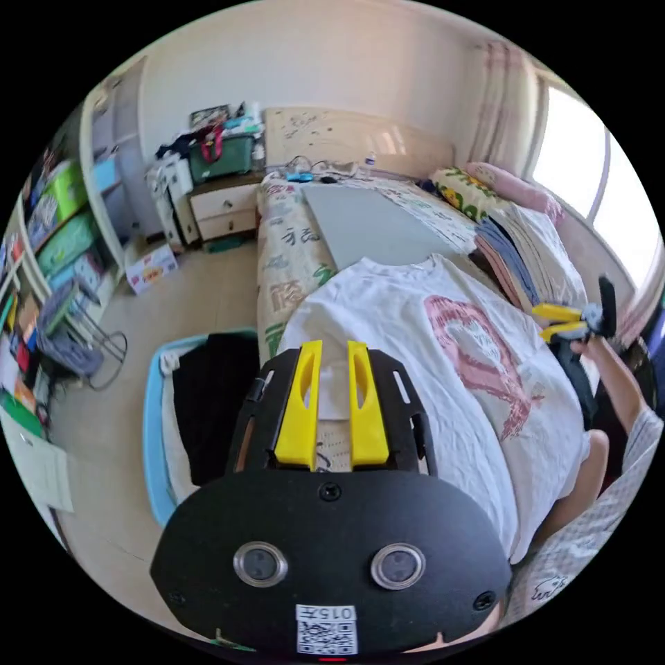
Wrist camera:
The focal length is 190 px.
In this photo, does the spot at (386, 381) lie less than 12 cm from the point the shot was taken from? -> yes
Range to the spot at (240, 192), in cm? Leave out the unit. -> 102.7
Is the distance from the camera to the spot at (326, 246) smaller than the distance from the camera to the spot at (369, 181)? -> yes
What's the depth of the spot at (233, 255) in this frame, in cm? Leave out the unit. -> 128.7
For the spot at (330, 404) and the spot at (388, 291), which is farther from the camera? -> spot at (388, 291)
